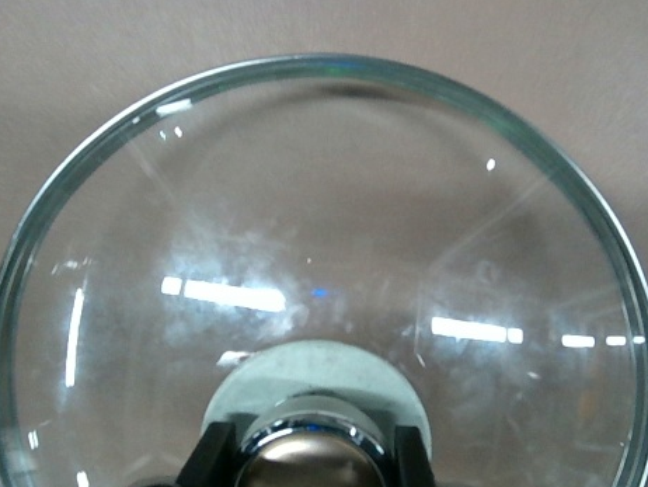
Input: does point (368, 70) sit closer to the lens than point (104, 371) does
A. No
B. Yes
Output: B
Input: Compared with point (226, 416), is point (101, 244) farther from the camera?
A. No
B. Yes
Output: B
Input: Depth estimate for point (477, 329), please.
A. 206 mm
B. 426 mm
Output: A
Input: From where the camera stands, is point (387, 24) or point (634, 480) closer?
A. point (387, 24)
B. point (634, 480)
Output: B
